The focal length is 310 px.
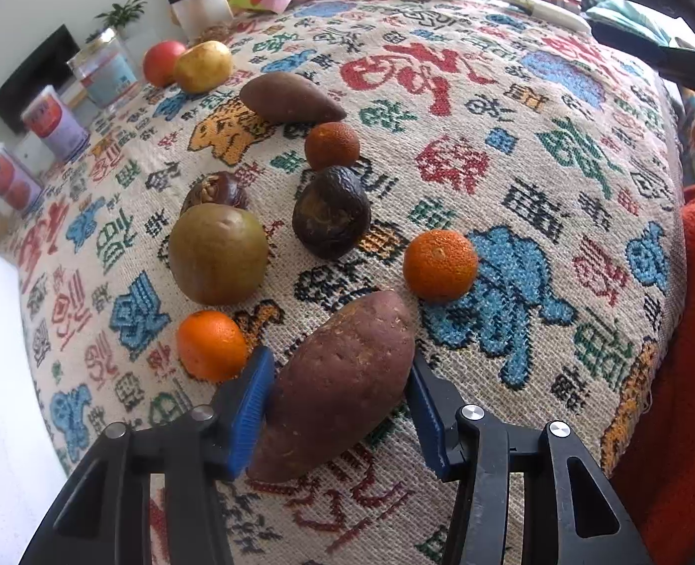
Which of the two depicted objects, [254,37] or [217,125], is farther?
[254,37]

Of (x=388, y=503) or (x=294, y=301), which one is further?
(x=294, y=301)

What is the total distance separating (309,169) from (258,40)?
306 millimetres

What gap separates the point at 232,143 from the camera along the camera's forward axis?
20.5cm

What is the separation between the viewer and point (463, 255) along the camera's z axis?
0.392ft

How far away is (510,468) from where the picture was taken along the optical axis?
64mm

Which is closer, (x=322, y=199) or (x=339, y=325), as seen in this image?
(x=339, y=325)

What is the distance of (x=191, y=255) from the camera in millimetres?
117

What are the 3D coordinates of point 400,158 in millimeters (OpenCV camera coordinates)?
(33, -75, 173)

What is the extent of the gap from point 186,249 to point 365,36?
11.56 inches

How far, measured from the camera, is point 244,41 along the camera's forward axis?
318 mm

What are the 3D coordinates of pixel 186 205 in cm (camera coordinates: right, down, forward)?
(-9.5, -4.5, 15.9)

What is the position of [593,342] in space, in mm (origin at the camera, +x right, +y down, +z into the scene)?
(122, 30, 114)

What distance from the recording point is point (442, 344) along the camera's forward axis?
0.127m

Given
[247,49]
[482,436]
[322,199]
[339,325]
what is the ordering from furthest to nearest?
1. [247,49]
2. [322,199]
3. [339,325]
4. [482,436]

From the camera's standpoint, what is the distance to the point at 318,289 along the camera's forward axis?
0.147 metres

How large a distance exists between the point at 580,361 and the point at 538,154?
0.133 m

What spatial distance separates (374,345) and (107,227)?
0.800ft

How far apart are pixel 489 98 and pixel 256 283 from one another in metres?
0.218

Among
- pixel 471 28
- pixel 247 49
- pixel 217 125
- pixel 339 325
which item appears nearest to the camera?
pixel 339 325

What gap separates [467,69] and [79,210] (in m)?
0.403

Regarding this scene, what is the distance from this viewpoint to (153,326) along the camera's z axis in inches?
6.03

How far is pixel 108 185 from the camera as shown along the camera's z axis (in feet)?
0.731
